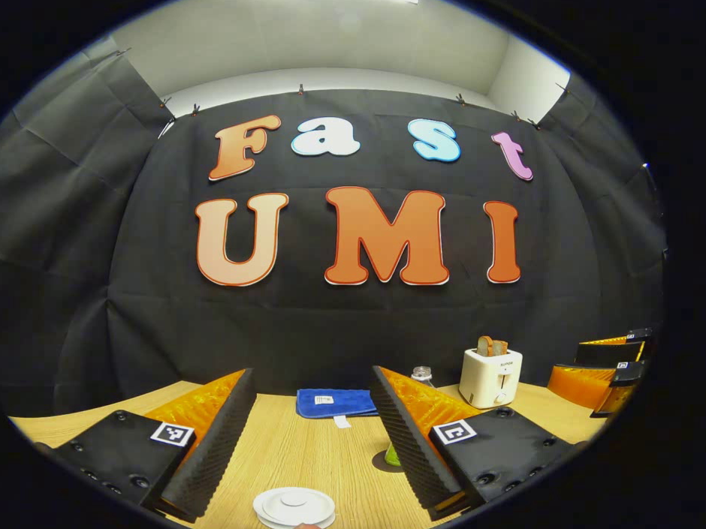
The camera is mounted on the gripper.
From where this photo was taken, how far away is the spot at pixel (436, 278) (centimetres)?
Roughly 67.5 cm.
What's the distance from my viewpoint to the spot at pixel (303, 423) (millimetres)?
458 mm or so.
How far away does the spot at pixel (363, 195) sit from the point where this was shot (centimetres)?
It's about 70.0 cm away.
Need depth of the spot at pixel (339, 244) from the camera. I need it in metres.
Estimated at 0.680 m.
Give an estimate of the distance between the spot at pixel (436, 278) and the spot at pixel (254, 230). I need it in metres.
roughly 0.567 m
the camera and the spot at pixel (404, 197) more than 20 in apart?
Yep
